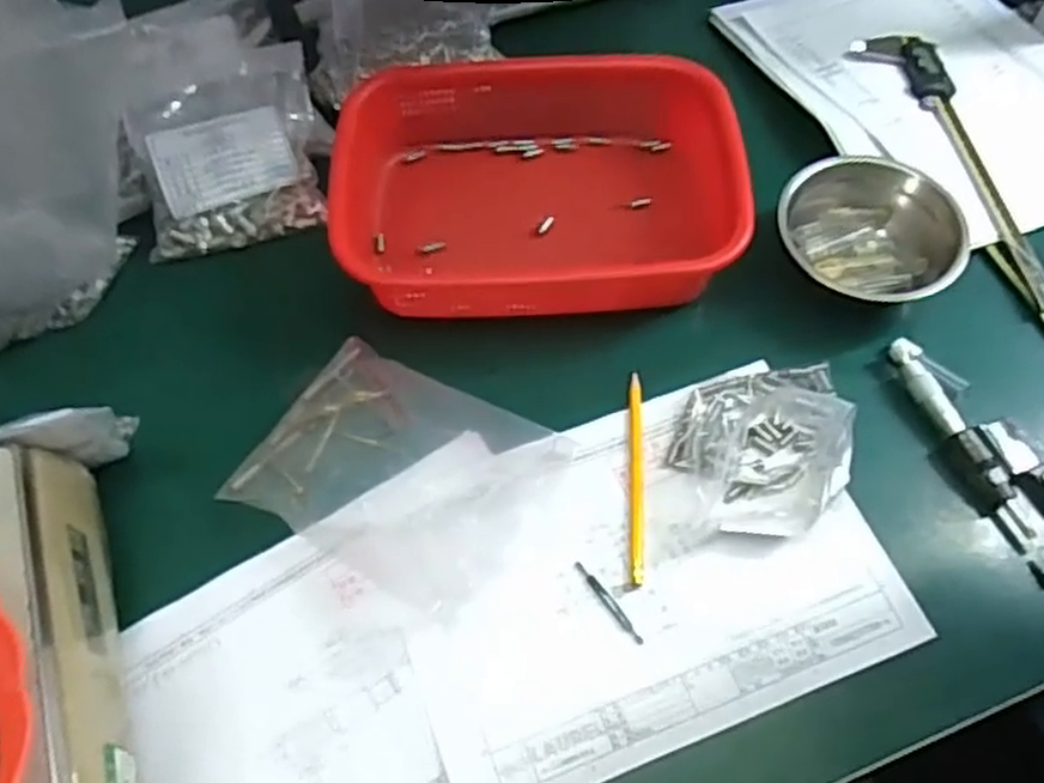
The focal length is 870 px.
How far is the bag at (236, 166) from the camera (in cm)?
69.1
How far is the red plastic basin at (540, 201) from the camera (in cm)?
66.3
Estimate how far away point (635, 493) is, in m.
0.582
